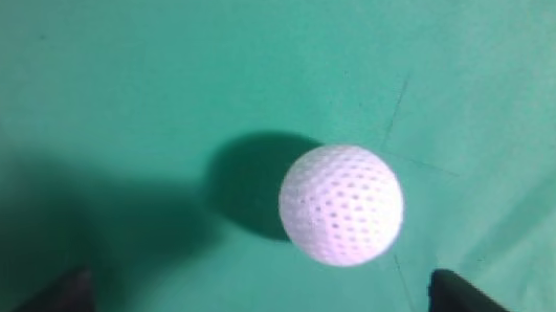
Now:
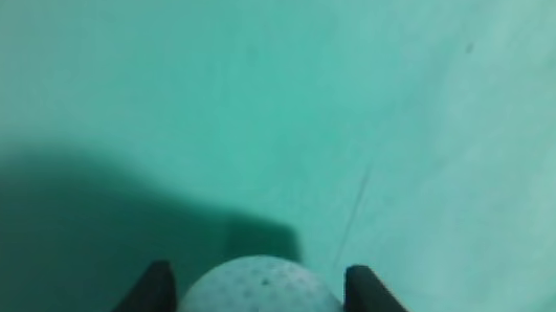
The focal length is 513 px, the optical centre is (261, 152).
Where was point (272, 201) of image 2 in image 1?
[336, 103]
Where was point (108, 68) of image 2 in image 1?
[221, 3]
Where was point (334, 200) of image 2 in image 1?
[382, 103]
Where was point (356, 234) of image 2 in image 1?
[398, 130]
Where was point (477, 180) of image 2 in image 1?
[491, 89]
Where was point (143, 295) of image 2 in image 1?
on the gripper
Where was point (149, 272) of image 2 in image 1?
on the gripper
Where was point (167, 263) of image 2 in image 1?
on the gripper
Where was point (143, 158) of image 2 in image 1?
[242, 69]
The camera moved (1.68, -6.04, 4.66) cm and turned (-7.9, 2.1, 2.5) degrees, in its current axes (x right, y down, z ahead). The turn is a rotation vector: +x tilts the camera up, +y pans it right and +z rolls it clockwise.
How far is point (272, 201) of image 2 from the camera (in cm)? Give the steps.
Match in image 1: (336, 103)
Lens distortion: small
With the camera's turn undone = (336, 103) rotated by (7.9, -2.1, -2.5) degrees = (315, 28)
Parallax in y = 28 - 201 = -173 px
Pixels from centre = 28 - 152 = -124 px
Depth = (focal length * move down - pixels from centre * move ahead) / parallax = (513 * (-6.04) - (-124) * 4.66) / (-173) = (-3098.52 - (-577.84)) / (-173) = -2520.68 / (-173) = 14.6 cm
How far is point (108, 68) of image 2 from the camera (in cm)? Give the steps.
Match in image 1: (221, 3)
Lens distortion: small
With the camera's turn undone = (221, 3) rotated by (7.9, -2.1, -2.5) degrees = (191, -76)
Parallax in y = -76 - 68 = -144 px
Pixels from centre = -76 - 152 = -228 px
Depth = (focal length * move down - pixels from centre * move ahead) / parallax = (513 * (-6.04) - (-228) * 4.66) / (-144) = (-3098.52 - (-1062.48)) / (-144) = -2036.04 / (-144) = 14.1 cm
